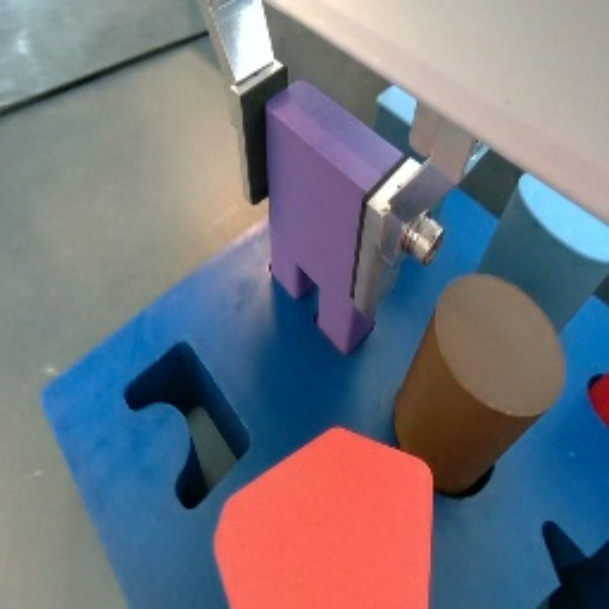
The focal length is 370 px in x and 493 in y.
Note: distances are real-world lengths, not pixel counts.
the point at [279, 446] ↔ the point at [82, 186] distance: 23 cm
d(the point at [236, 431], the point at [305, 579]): 9 cm
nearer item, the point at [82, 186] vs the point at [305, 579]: The point at [305, 579]
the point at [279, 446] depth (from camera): 15 cm
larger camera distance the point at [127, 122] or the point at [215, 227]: The point at [127, 122]
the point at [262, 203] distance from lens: 29 cm
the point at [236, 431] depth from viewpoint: 17 cm
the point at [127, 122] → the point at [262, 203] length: 14 cm
